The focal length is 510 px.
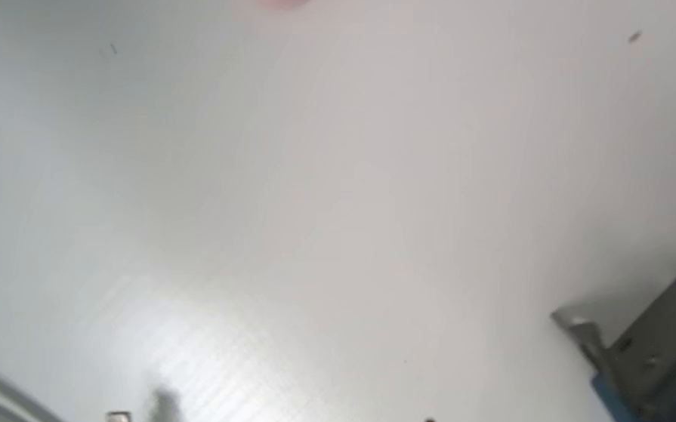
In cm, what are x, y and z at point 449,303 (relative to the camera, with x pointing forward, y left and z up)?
(15.7, -3.6, -2.7)

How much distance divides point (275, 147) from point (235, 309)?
53 mm

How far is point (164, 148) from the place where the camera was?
0.634 ft

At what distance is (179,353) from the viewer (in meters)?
0.186

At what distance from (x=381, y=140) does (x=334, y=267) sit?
4.2cm

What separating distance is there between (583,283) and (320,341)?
86 millimetres

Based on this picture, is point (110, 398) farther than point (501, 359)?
Yes

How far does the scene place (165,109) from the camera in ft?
0.638

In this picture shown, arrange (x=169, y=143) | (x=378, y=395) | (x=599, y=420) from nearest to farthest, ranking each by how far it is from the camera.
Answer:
1. (x=599, y=420)
2. (x=378, y=395)
3. (x=169, y=143)

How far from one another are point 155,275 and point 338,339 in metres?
0.069

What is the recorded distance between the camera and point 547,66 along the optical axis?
6.02 inches

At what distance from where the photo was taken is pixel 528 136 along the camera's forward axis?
0.502 ft

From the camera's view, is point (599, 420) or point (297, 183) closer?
point (599, 420)

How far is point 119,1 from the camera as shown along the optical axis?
20.3 cm

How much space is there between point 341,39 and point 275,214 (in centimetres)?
5.9

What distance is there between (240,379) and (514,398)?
9.1cm

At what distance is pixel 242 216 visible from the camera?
182 mm

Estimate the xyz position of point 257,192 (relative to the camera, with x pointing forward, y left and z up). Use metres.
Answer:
(0.181, 0.025, 0.006)

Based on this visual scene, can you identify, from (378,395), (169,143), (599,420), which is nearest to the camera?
(599,420)

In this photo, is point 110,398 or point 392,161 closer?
point 392,161

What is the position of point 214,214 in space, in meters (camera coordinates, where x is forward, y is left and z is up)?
(0.185, 0.040, -0.002)

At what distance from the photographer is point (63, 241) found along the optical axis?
0.667 feet

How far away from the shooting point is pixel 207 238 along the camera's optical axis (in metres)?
0.186
